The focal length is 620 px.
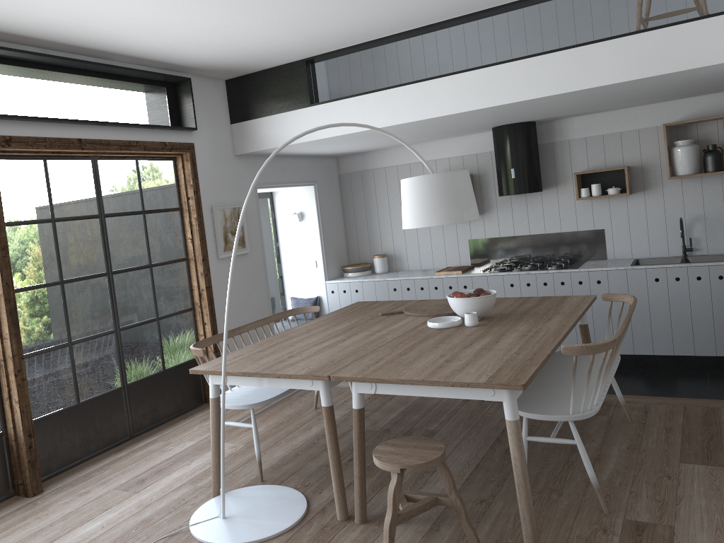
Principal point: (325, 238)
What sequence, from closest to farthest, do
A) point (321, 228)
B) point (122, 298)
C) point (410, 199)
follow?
point (410, 199)
point (122, 298)
point (321, 228)

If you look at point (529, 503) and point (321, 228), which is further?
point (321, 228)

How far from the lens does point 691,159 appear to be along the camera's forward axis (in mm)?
5345

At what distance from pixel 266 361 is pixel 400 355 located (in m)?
0.76

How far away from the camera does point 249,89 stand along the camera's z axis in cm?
563

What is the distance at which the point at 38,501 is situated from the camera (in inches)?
150

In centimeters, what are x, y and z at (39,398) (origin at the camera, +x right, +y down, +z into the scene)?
(-189, 106, 413)

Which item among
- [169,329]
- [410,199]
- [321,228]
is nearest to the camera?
[410,199]

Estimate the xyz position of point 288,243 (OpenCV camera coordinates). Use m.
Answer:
(-0.44, 0.06, 7.22)

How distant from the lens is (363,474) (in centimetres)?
307

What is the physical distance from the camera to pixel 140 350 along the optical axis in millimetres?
4871

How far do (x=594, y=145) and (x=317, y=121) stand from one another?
8.90ft

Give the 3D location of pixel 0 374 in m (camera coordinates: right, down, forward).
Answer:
(-2.02, 0.85, 3.89)

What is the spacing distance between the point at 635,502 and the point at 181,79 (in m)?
4.35

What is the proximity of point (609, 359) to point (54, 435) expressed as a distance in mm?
3479

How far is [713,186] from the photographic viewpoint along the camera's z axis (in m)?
5.49

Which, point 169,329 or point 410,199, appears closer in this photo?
point 410,199

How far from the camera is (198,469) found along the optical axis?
13.1 feet

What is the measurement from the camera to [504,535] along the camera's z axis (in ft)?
9.26

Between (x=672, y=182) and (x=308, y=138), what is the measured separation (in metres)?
3.32

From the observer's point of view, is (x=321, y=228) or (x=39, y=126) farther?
(x=321, y=228)

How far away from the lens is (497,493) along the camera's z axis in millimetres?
3214

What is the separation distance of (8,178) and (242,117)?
2.21 m
